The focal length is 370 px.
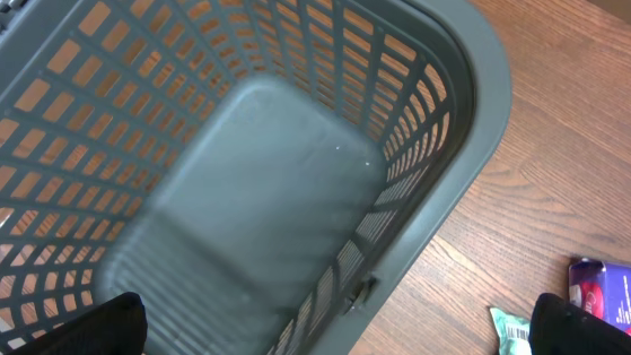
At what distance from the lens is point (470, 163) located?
0.626ft

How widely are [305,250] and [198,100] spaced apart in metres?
0.22

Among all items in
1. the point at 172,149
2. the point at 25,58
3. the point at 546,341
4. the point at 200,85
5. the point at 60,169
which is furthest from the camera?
the point at 172,149

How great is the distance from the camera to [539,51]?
1.552ft

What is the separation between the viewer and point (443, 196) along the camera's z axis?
0.19 meters

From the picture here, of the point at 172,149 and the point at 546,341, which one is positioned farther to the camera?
the point at 172,149

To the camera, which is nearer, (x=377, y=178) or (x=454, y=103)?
(x=454, y=103)

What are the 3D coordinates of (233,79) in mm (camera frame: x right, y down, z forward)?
(-102, -121, 462)

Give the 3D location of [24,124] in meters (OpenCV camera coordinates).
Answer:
(-0.212, -0.038, 0.275)

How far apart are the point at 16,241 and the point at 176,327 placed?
19.6 cm

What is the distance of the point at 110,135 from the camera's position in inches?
14.01

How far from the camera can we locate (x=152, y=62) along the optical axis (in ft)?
1.20

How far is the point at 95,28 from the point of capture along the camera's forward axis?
0.29 metres

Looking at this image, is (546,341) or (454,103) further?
(454,103)

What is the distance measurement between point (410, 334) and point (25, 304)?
0.42m

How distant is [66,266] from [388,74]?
15.50 inches

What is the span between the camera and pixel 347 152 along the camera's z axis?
45.9 centimetres

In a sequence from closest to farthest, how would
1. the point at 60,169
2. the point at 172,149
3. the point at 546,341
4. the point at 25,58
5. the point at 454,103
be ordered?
the point at 546,341
the point at 454,103
the point at 25,58
the point at 60,169
the point at 172,149

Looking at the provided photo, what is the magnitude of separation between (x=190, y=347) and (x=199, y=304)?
5.1 cm

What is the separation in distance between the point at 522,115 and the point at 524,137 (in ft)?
0.09

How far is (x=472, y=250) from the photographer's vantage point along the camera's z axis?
44.4 centimetres

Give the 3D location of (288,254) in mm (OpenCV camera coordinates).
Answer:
(-32, 95, 449)

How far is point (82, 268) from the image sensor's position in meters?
0.43
